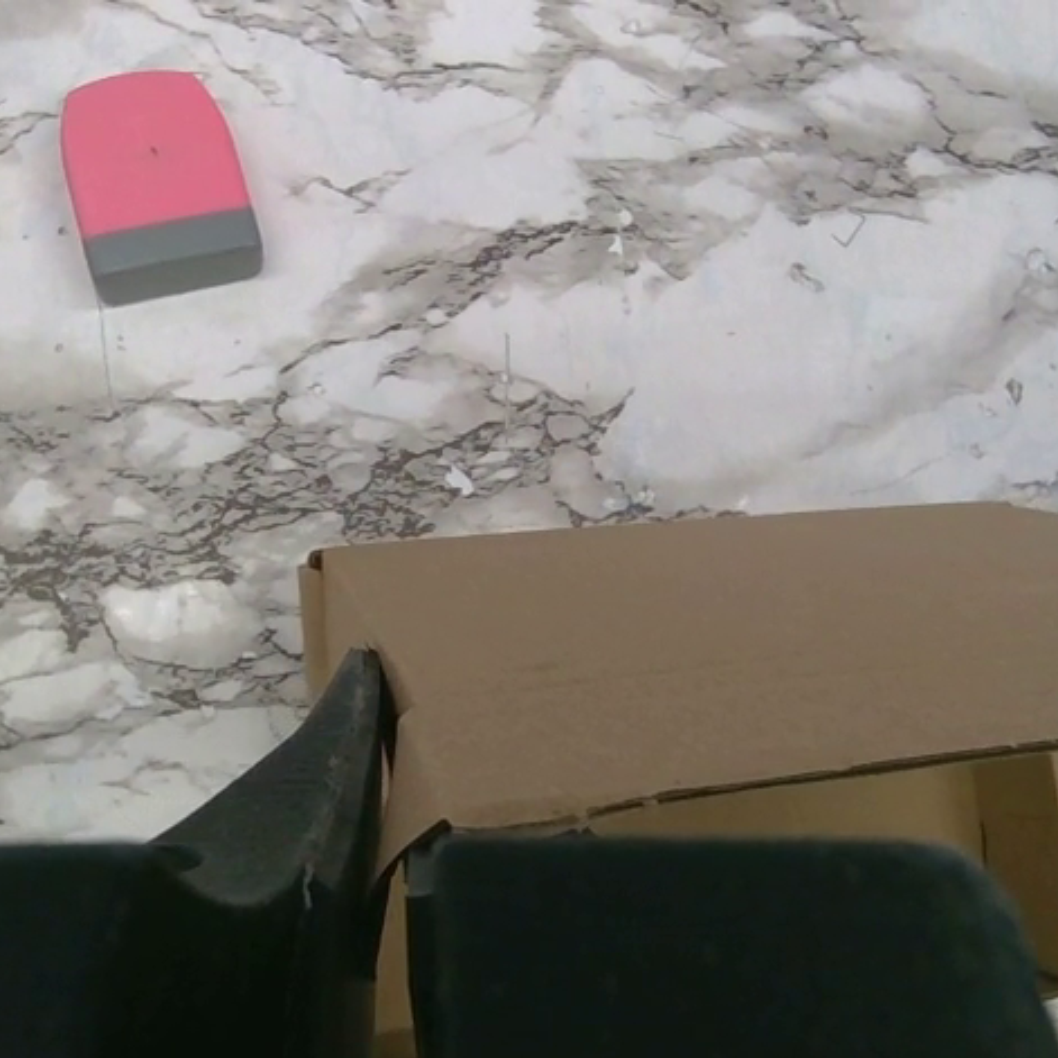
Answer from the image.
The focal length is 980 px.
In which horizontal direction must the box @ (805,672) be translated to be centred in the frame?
left
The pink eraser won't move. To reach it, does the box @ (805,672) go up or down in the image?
up
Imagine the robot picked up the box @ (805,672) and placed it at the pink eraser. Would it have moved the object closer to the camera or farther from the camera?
farther
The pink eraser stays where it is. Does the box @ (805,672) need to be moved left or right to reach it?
left
